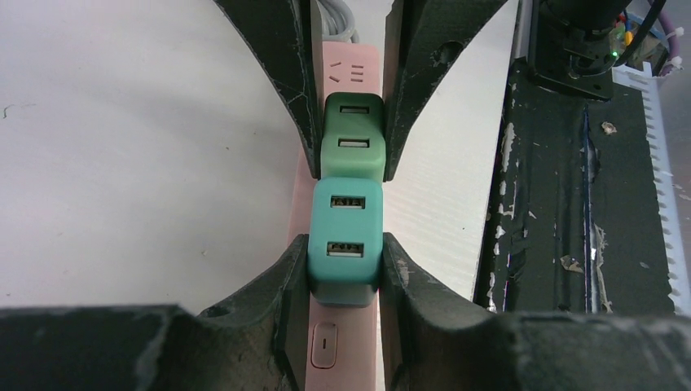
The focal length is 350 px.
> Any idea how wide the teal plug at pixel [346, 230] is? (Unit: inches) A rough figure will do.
I'd put it at 1 inch.
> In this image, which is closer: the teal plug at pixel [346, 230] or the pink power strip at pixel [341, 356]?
Looks like the teal plug.
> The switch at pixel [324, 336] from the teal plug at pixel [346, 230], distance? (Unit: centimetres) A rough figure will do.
~5 centimetres
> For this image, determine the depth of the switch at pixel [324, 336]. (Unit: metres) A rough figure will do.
The camera is 0.15 metres from the switch at pixel [324, 336].
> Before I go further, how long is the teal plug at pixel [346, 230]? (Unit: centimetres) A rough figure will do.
Maybe 5 centimetres.
